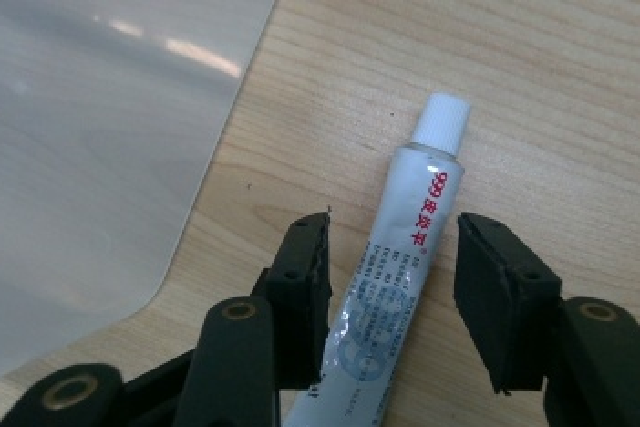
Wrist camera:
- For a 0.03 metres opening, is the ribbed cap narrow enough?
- yes
